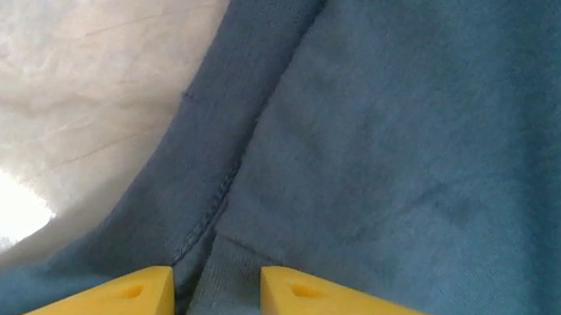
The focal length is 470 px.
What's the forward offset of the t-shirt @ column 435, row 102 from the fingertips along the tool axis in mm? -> Looking down the gripper's axis, the fingertips are behind the t-shirt @ column 435, row 102 by 17 millimeters.
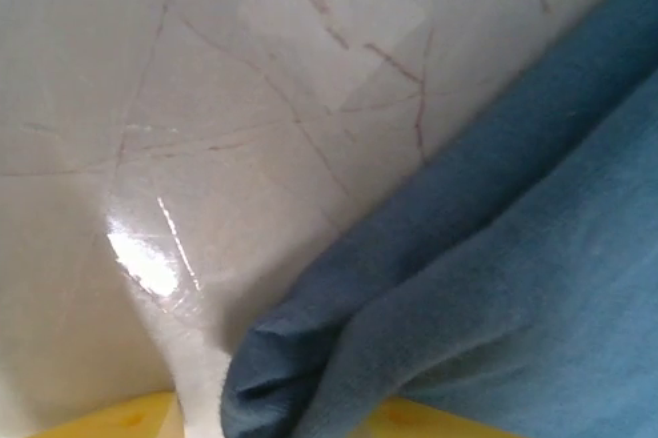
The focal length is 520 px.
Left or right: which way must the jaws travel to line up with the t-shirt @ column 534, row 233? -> Compared with the jaws, the t-shirt @ column 534, row 233 is off to the right.
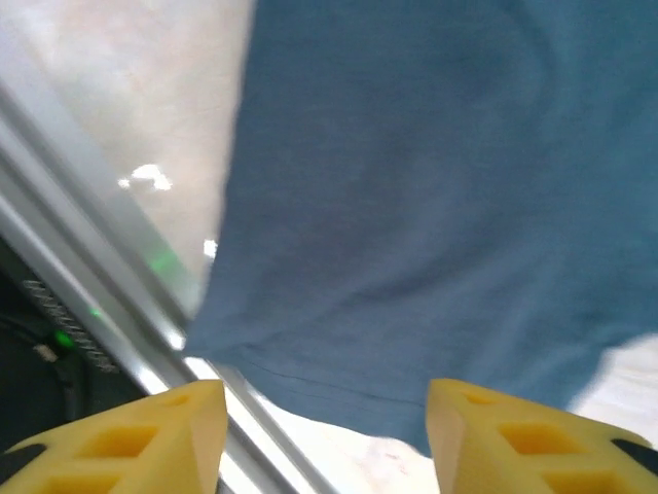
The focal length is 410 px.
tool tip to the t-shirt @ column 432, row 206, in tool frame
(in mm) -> From the current fingertip position, the t-shirt @ column 432, row 206 is reached by moving 41 millimeters right, 19 millimeters up and 77 millimeters forward.
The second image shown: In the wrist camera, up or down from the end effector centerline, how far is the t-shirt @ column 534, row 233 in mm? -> Aligning the fingers with the t-shirt @ column 534, row 233, as seen in the wrist camera, takes a vertical move of 39 millimeters up.
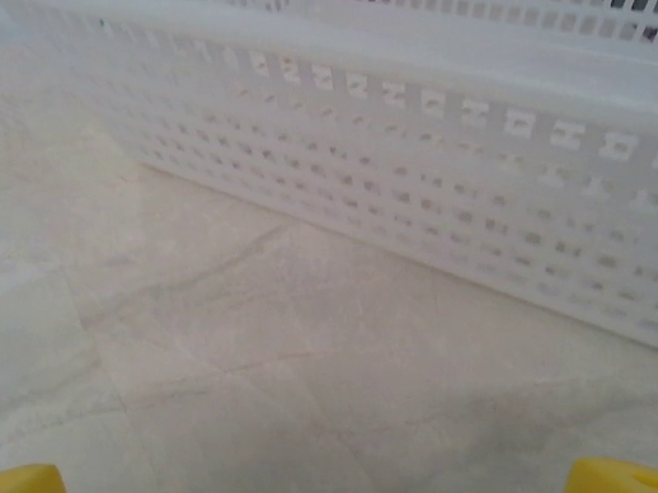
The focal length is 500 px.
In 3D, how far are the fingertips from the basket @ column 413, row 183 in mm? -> Straight-line range from the fingertips to the basket @ column 413, row 183: 99 millimeters.
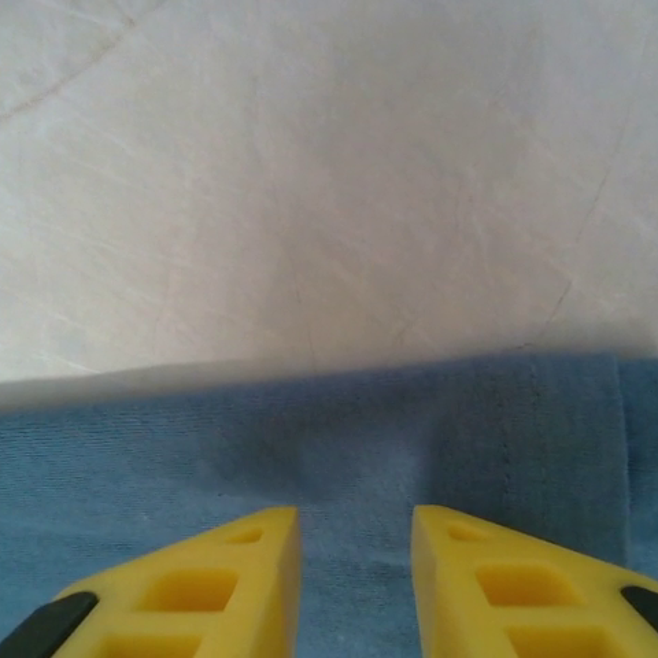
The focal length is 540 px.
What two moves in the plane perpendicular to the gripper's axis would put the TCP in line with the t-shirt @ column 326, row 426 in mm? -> In the wrist camera view, aligning the jaws with the t-shirt @ column 326, row 426 takes a move of 5 millimeters left and 17 millimeters up.
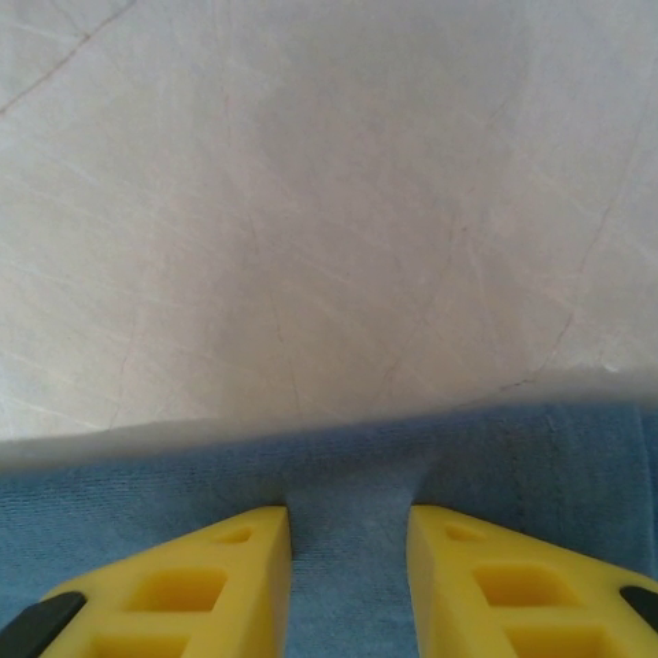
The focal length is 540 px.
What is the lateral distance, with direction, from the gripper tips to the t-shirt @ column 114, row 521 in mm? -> In the left-right direction, the t-shirt @ column 114, row 521 is displaced from the claw by 40 millimeters left.
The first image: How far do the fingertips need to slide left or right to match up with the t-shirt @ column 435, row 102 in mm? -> I need to move sideways to line up with the t-shirt @ column 435, row 102, and the move is 44 millimeters right.
